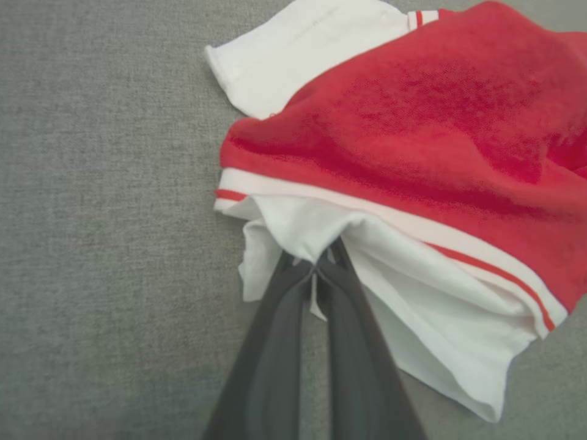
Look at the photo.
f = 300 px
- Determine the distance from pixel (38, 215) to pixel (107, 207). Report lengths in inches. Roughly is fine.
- 1 in.
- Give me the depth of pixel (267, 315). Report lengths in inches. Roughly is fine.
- 3 in.
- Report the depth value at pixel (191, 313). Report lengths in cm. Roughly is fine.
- 11 cm.
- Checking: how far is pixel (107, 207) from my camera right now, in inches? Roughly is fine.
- 4 in.
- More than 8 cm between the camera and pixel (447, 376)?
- Yes.
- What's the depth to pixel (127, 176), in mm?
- 117 mm.
